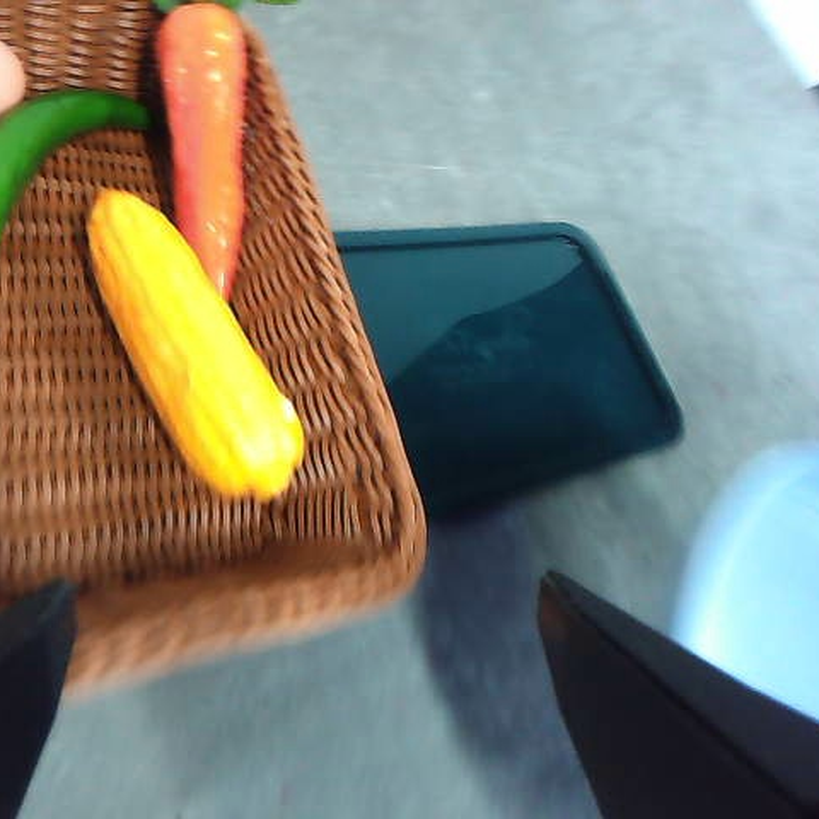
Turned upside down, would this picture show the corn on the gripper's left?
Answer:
no
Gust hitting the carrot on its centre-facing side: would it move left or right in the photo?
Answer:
left
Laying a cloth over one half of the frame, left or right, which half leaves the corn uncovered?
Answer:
right
